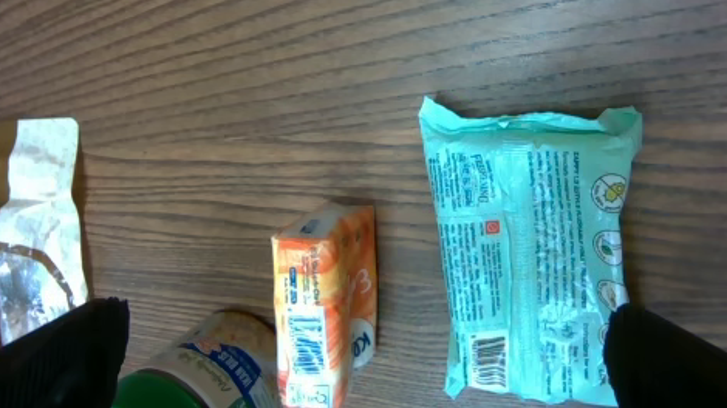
With x counting up from the image's left edge, would assigning the orange packet at column 327, row 244's x to the barcode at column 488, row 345 by mistake give an x that is too large or too small? Answer: too small
Scanning the photo bottom row first and moving up, which gets encountered earlier, the barcode or the orange packet at column 327, row 244? Answer: the barcode
Which border of the image, left or right, is nearer to the green lid? Answer: left
Reading this photo right to left, which comes first, the green lid or the orange packet at column 327, row 244? Answer: the orange packet
Suppose a hand presses on the camera-view right side of the barcode and shoves it sideways; will the barcode go away from the gripper or toward the gripper? Answer: toward the gripper
